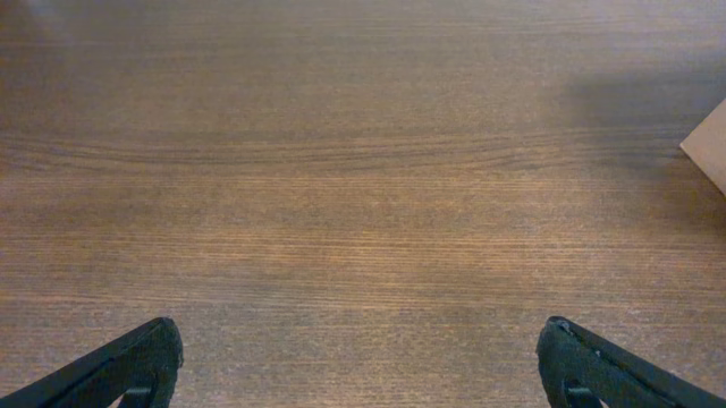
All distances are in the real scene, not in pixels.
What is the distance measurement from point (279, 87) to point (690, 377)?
33.5cm

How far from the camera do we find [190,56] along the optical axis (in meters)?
0.358

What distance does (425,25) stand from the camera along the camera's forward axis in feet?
1.207

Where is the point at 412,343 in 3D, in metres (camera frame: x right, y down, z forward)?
(0.026, 0.075, 0.198)

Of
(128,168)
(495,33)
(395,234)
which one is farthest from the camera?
(495,33)

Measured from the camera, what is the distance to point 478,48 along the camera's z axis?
34.3 cm

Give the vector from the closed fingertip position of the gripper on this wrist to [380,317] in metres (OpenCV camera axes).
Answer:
(0.010, 0.030, 0.112)

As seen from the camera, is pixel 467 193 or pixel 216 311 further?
pixel 467 193

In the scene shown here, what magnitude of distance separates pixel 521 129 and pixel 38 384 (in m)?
0.295

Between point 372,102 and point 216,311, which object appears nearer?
point 216,311

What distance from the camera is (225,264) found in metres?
0.230

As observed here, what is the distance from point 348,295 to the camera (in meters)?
0.215

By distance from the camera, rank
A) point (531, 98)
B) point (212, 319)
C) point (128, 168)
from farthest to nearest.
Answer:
point (531, 98) > point (128, 168) > point (212, 319)

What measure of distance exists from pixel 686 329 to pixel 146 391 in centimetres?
25.1

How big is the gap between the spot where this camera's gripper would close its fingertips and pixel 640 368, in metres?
0.059

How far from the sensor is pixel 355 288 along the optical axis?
0.713 ft

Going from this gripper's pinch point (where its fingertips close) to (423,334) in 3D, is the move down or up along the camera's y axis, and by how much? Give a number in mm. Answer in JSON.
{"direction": "down", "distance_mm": 37}

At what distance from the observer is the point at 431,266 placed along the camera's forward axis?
22.3 cm

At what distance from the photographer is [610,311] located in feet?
0.666

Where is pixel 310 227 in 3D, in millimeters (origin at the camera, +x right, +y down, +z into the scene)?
(-35, 15, 243)

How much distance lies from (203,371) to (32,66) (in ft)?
1.210

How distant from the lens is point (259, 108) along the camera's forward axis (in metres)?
0.309

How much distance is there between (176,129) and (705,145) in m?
0.387

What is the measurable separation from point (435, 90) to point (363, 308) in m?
0.196

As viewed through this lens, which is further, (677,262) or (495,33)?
(495,33)

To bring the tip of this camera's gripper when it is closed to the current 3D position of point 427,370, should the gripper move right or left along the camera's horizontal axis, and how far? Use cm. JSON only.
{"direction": "right", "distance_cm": 3.4}

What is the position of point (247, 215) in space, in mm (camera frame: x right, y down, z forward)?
(-79, 7, 250)
